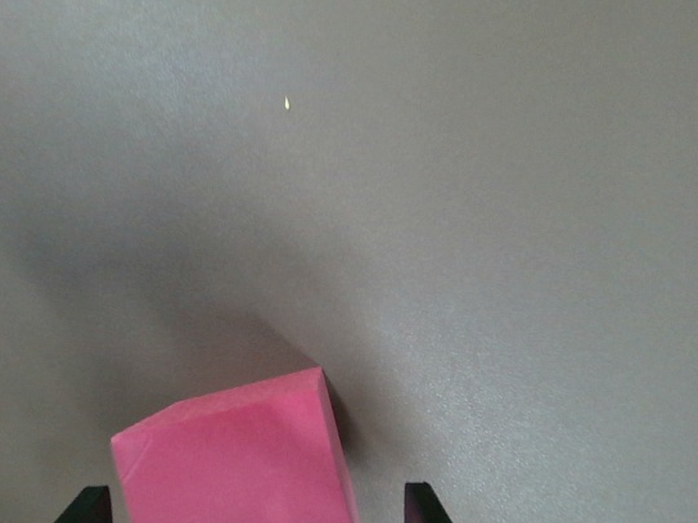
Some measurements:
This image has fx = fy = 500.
Input: What's the straight-line gap from fingertip to the pink block at (239,495)? Roughly is fine.
Output: roughly 4cm
